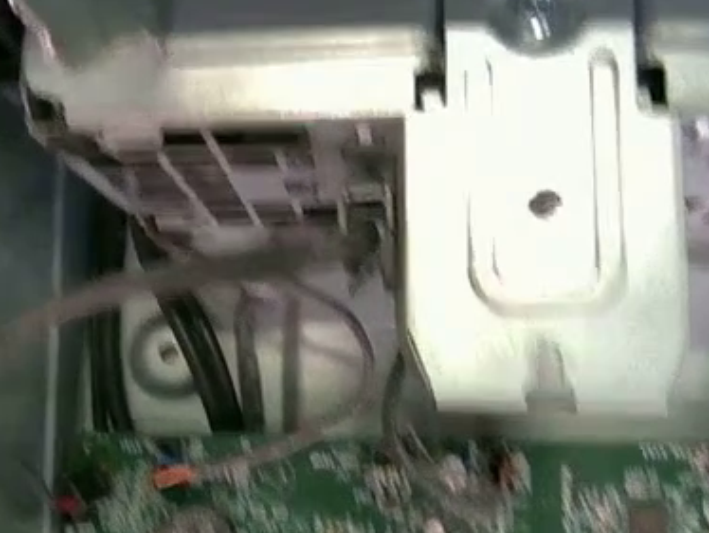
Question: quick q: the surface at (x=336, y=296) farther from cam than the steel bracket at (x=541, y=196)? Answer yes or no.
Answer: Yes

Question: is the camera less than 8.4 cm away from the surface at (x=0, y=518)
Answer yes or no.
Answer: No

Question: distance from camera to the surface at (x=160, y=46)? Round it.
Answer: 14 cm

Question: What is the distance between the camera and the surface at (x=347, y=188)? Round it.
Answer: 18 cm

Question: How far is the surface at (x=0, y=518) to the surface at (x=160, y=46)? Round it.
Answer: 12 cm

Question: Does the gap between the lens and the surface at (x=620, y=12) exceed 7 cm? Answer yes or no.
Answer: Yes

